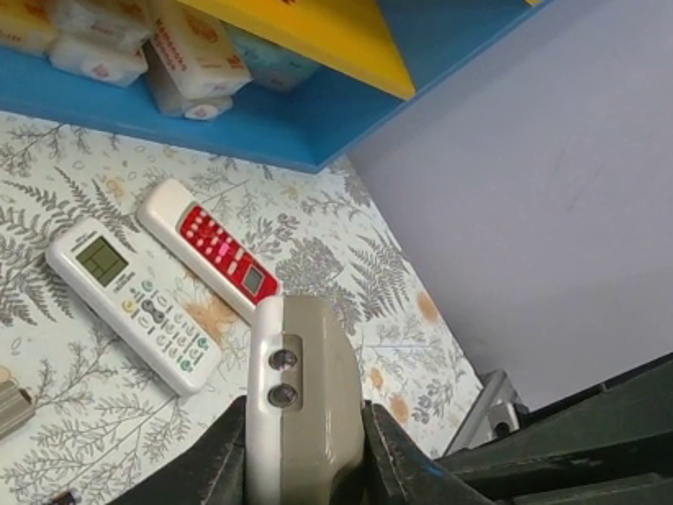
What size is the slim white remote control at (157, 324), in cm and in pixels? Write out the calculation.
Actual size ≈ 12.9 cm
Edges: (65, 232), (209, 376)
Apparent size = sqrt((209 - 65)^2 + (376 - 232)^2) = 204 px
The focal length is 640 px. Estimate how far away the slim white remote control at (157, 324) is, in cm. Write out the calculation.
Depth = focal length * actual size / apparent size = 640 * 12.9 / 204 = 40.5 cm
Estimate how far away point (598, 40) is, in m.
0.65
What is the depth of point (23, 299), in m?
0.38
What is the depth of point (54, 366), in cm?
37.7
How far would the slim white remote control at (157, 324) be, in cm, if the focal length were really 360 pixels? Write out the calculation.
Depth = focal length * actual size / apparent size = 360 * 12.9 / 204 = 22.8 cm
